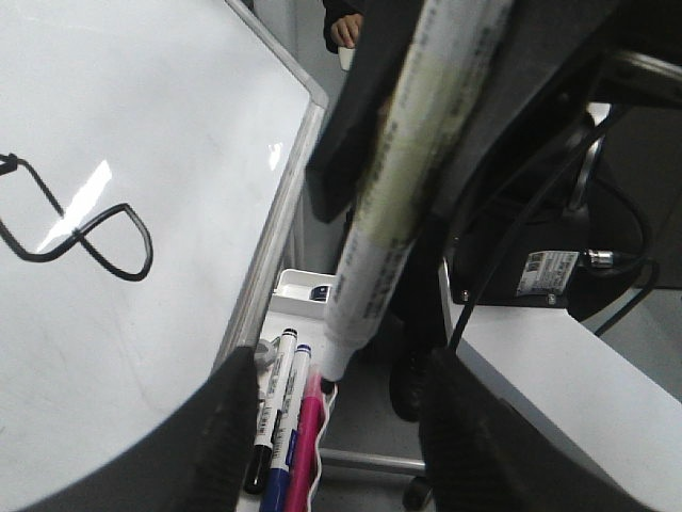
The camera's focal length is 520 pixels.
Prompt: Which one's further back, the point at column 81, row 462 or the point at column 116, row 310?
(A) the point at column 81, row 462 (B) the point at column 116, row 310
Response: (B) the point at column 116, row 310

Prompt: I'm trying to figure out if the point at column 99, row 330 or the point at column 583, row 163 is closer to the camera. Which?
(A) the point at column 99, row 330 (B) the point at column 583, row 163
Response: (A) the point at column 99, row 330

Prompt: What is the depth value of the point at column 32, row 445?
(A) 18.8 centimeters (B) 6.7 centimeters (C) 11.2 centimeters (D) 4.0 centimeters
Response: (A) 18.8 centimeters

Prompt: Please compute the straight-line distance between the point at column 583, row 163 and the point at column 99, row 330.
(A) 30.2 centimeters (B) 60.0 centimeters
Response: (A) 30.2 centimeters

